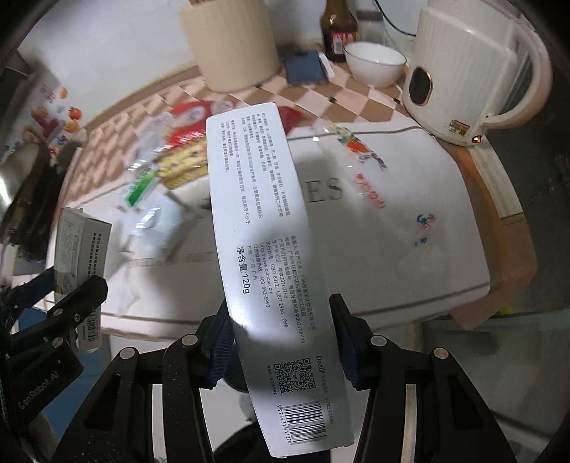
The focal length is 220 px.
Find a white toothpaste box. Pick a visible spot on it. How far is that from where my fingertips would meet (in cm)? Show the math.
Where the fingertips would meet: at (285, 303), depth ≈ 12.9 cm
White toothpaste box: at (278, 301), depth ≈ 9.5 cm
Ahead = object depth - fingertip depth = 9.5 - 12.9 = -3.4 cm
Right of the fingertips ≈ -0.4 cm
Down from the fingertips ≈ -1.1 cm
Distance = √(ahead² + right² + down²) = √((-3.4)² + (-0.4)² + (-1.1)²) = 3.6 cm
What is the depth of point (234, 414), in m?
0.815
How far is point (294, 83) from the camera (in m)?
0.313
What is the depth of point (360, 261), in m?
0.206
